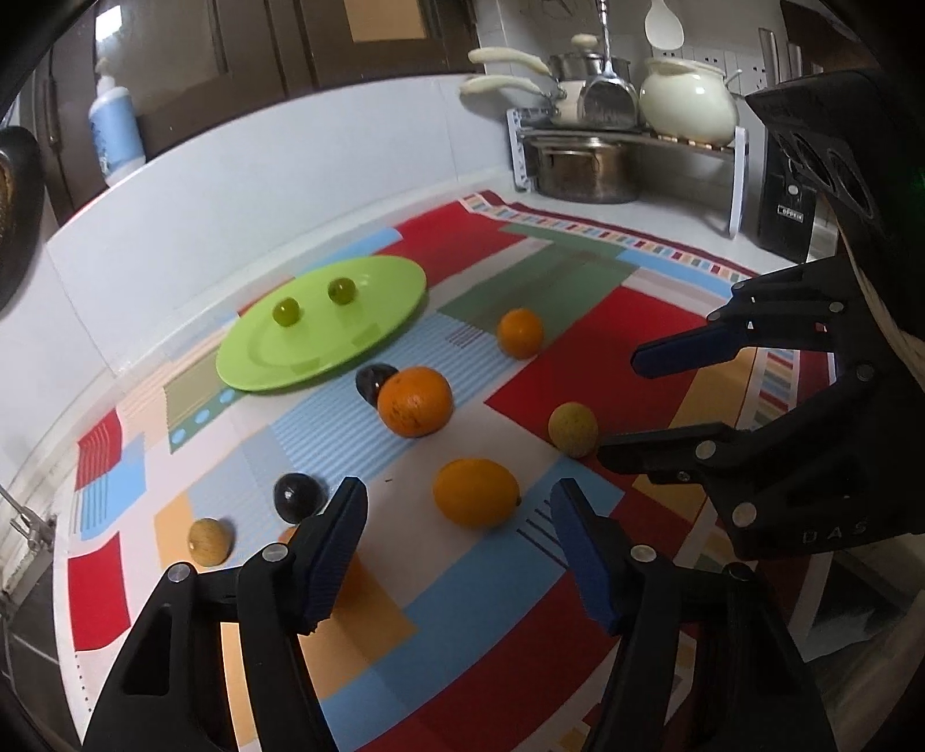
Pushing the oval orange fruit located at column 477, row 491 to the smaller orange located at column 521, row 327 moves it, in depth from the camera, farther
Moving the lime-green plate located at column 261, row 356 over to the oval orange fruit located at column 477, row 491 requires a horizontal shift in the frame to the right.
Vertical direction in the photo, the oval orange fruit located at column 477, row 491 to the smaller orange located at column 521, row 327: up.
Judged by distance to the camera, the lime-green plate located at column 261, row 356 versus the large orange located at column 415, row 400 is farther.
